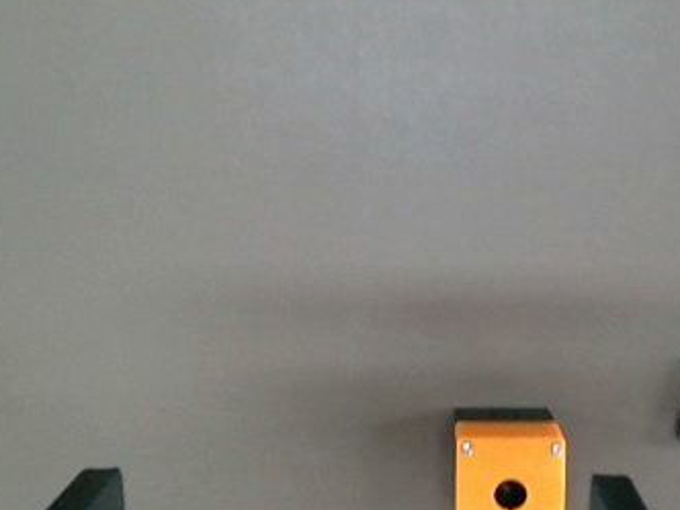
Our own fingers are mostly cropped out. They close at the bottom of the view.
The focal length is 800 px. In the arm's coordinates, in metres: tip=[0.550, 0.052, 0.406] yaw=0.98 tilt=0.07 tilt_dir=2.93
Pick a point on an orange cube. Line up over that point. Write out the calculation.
Orange cube: pixel (508, 484)
Spot straight below the gripper: (412, 260)
Error right in the picture ≈ 0.064 m
Error up in the picture ≈ -0.152 m
Picture right, in the arm's axes = (cos(yaw), sin(yaw)) = (cos(0.98), sin(0.98)) = (0.557, 0.830)
Picture up, in the arm's axes = (-sin(yaw), cos(yaw)) = (-0.830, 0.557)
Move = error right × picture right + error up × picture up = 0.064 × (0.557, 0.830) + (-0.152) × (-0.830, 0.557) = (0.162, -0.032) m
New position = tip + move = (0.550, 0.052) + (0.162, -0.032) = (0.712, 0.020) m
Distance to move = √(0.162² + (-0.032)²) = 0.165 m
Lined up to begin with (within 0.02 m)? 0.165 ≥ 0.02, so no
